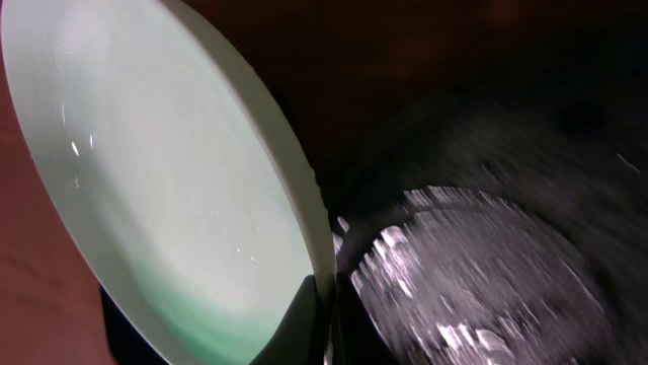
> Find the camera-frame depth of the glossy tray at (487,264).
6.8 inches
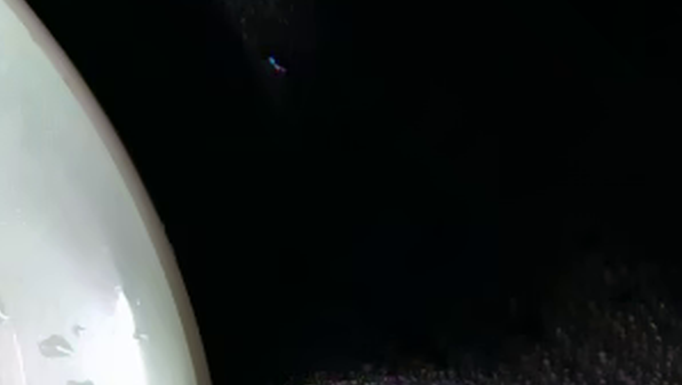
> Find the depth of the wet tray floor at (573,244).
3.9 inches
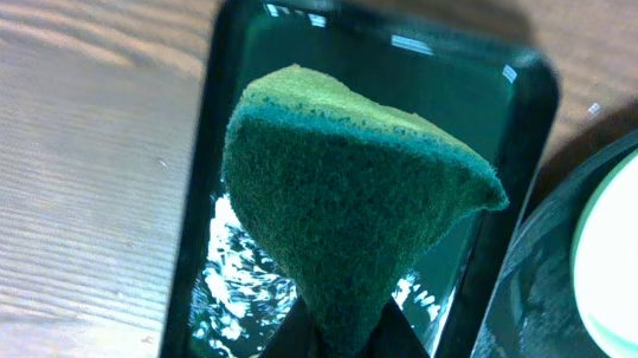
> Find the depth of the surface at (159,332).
11.2 inches
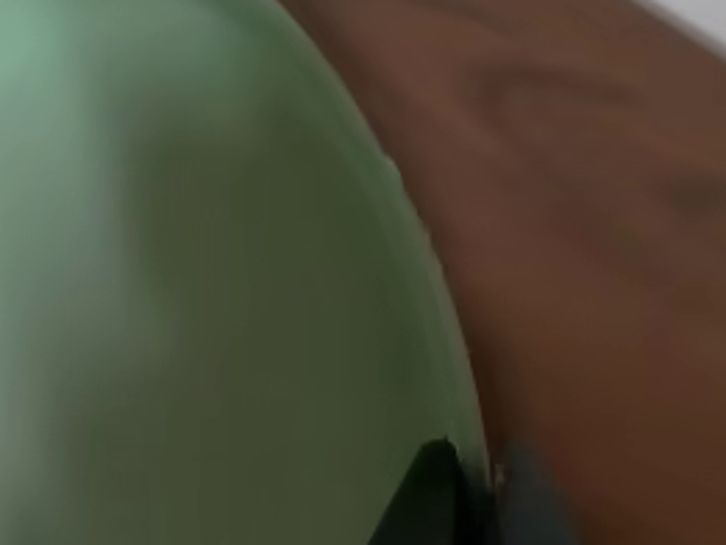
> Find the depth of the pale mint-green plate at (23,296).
5.8 inches
